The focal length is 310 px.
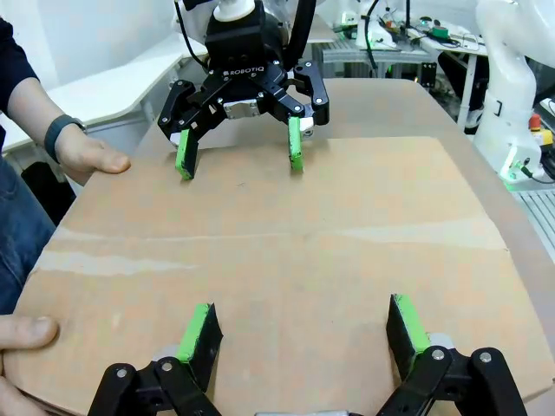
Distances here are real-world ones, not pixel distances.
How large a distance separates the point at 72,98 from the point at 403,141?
108.5 centimetres

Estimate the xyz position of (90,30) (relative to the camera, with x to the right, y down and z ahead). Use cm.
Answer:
(-105.9, -103.3, 135.0)

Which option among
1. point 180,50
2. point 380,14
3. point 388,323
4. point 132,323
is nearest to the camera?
point 388,323

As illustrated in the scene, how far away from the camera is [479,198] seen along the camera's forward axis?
0.36m

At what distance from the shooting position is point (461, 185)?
209 millimetres

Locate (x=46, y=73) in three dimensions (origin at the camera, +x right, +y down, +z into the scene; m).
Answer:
(-1.147, -0.693, 1.152)

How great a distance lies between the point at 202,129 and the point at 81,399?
23.8cm

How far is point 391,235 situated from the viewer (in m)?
0.18

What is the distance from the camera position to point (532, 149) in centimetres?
53.2

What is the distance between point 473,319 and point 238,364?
0.387ft

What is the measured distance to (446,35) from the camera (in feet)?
4.29

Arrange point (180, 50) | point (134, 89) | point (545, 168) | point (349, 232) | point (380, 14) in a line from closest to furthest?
point (349, 232), point (545, 168), point (134, 89), point (180, 50), point (380, 14)

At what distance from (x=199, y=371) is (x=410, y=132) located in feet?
1.63

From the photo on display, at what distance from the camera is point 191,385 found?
88 mm

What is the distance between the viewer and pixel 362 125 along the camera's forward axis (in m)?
0.51

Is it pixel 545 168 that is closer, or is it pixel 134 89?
pixel 545 168

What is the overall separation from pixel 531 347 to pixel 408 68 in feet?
6.66

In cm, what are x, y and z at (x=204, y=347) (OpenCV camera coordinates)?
(-2.9, 5.4, 11.7)

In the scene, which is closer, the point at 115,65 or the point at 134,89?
the point at 134,89

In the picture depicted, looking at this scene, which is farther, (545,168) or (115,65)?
(115,65)

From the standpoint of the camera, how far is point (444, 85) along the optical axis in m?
2.45

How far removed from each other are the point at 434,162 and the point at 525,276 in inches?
7.26

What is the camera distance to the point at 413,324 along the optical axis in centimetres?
11.1
